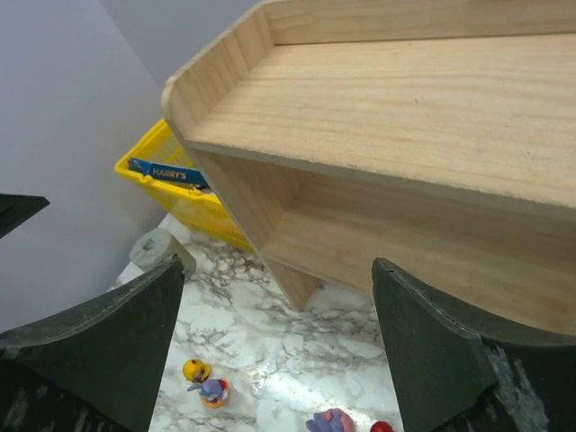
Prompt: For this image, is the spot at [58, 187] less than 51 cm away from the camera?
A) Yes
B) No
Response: B

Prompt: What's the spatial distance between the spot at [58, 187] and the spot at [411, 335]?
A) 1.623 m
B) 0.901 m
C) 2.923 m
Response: B

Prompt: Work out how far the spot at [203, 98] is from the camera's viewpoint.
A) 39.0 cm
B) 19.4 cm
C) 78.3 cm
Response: A

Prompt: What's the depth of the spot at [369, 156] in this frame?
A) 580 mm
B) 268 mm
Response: B

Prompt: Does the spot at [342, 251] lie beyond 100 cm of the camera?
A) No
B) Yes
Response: A

